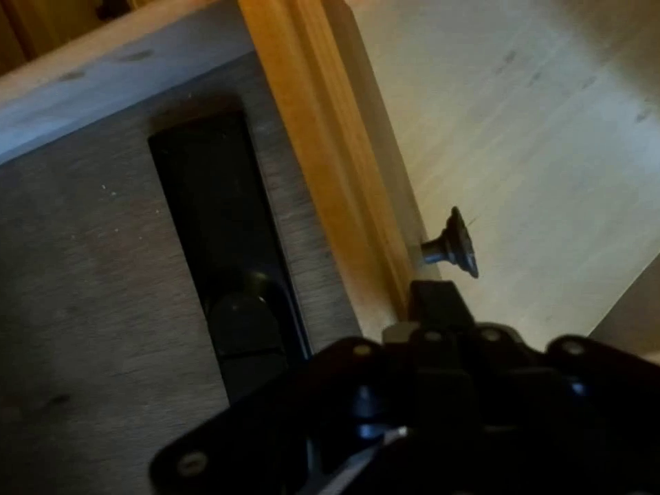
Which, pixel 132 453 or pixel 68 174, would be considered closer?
pixel 68 174

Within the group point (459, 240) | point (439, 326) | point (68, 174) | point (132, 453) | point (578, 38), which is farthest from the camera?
point (578, 38)

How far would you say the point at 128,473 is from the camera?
31.6 centimetres

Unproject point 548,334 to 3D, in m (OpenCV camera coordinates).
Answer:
(0.195, 0.078, 0.443)

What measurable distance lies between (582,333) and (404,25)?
0.310 metres

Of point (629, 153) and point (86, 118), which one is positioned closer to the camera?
point (86, 118)

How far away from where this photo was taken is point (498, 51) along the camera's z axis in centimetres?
41.5

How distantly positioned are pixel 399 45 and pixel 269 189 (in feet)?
0.841

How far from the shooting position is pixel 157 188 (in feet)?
0.852

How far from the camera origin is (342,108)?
0.536ft

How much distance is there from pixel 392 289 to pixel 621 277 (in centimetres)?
34.4

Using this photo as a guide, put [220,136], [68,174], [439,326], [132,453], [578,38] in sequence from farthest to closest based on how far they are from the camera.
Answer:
[578,38], [132,453], [68,174], [220,136], [439,326]

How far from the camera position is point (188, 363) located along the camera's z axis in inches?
11.21

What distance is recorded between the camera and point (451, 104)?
432 mm

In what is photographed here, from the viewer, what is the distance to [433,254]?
0.205m

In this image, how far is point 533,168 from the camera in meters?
0.425

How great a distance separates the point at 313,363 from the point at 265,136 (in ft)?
0.490

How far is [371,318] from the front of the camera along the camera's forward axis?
0.165m

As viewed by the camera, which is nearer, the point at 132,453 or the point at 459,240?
the point at 459,240

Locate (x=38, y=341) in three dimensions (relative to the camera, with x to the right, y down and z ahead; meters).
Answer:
(-0.171, 0.055, 0.302)

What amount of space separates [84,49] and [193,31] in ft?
0.117

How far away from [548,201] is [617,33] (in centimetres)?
13.7

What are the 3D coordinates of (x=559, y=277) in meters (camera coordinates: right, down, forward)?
(0.201, 0.026, 0.436)
